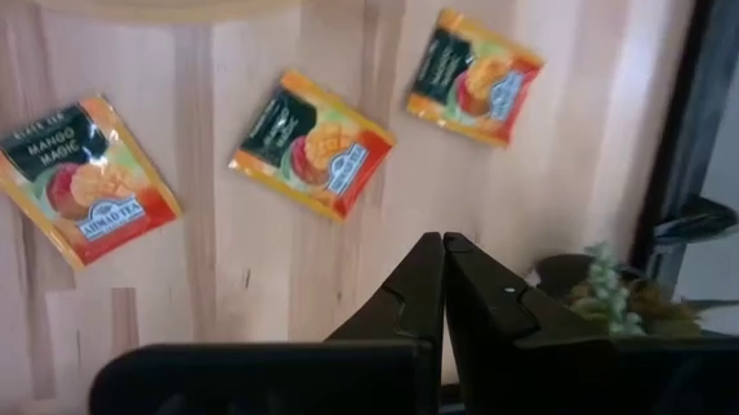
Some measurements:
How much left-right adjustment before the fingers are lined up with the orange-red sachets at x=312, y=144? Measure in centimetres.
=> 7 left
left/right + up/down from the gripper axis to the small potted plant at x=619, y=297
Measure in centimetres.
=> 12 right, 10 down
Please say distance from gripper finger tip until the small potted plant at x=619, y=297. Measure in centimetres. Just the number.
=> 20
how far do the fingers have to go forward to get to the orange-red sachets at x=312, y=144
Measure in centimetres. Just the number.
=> 15
